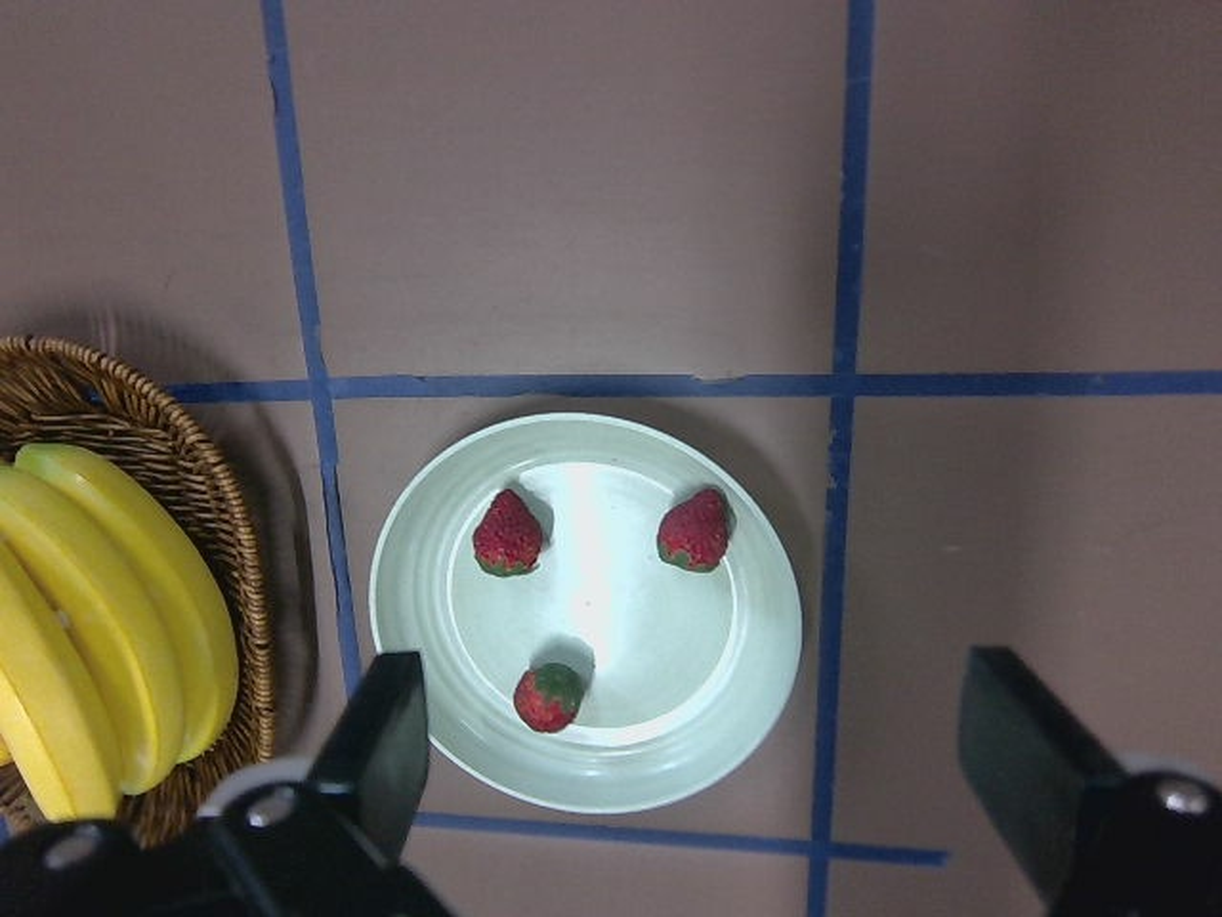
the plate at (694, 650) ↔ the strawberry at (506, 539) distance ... 0.102 meters
